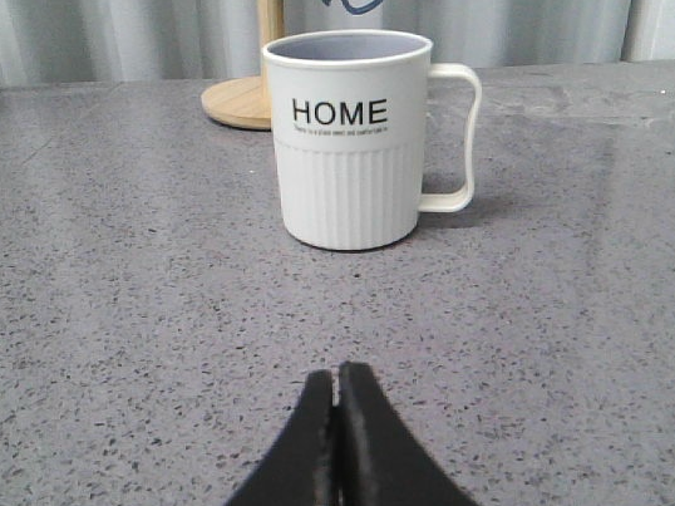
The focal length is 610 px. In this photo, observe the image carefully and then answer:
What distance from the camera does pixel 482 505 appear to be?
0.579 feet

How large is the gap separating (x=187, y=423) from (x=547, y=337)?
14.0 cm

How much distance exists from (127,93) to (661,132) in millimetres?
468

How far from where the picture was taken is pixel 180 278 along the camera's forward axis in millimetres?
292

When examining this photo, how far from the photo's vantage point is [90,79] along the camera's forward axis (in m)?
0.666

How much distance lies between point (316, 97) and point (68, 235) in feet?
0.540

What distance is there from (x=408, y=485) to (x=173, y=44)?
0.659 metres

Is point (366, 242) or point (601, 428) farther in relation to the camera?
point (366, 242)

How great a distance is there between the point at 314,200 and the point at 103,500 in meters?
0.160

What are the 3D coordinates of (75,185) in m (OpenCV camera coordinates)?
(-0.168, -0.044, 0.396)

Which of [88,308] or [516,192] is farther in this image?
[516,192]

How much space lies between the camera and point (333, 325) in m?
0.254

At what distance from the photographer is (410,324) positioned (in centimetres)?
25.4

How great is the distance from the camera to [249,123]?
47.6cm

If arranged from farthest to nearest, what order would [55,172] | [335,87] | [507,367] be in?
[55,172]
[335,87]
[507,367]

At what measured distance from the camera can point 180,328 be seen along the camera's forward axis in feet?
0.839

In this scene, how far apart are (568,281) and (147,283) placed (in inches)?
7.64

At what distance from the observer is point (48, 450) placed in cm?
20.0

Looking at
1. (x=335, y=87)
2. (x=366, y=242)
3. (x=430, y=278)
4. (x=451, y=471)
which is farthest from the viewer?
(x=366, y=242)

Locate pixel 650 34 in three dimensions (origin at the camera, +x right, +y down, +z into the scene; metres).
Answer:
(0.327, -0.228, 0.644)

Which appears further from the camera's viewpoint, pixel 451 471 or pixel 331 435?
pixel 451 471

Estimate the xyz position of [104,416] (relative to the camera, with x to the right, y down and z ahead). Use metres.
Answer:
(-0.080, 0.056, 0.213)

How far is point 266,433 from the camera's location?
20.2 cm
